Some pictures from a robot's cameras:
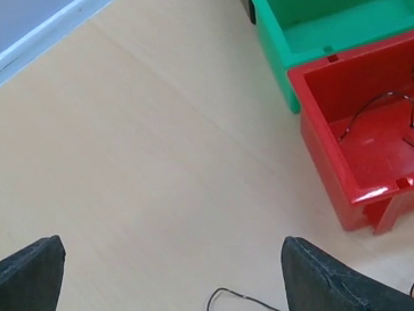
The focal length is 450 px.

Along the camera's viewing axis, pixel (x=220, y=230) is 36.9 centimeters out.
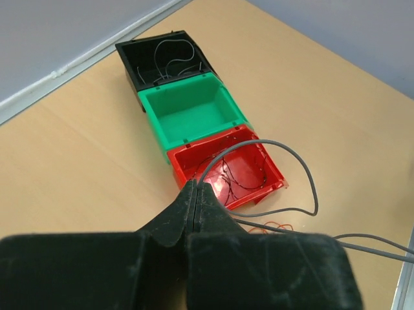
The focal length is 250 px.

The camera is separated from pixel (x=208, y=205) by 10.3 centimeters.
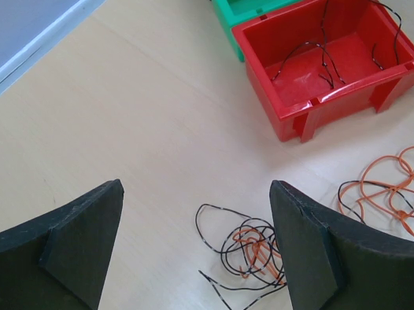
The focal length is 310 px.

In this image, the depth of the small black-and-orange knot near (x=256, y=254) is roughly 30.3 centimeters.
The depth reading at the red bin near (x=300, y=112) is 26.8 centimeters.
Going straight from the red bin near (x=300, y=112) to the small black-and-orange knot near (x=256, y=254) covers 14.3 centimeters.
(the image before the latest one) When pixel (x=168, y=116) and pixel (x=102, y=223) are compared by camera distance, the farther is pixel (x=168, y=116).
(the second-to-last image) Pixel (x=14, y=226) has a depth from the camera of 36.9 centimeters.
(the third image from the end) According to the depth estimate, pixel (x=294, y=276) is 13.0 centimeters from the camera.
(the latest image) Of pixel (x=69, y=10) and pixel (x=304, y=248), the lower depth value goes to pixel (x=304, y=248).
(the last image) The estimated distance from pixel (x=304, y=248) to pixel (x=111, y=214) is 8.1 centimeters.
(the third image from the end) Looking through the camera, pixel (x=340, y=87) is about 37.3 centimeters away.
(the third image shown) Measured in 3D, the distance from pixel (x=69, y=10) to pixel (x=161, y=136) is 29.0 centimeters.
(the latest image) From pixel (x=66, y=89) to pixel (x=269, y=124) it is 28.3 centimeters.
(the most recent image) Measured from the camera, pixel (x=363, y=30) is 35.2 centimeters away.
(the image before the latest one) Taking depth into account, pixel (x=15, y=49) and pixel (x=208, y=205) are 50.0 centimeters apart.
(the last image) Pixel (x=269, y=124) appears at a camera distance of 35.6 centimeters.
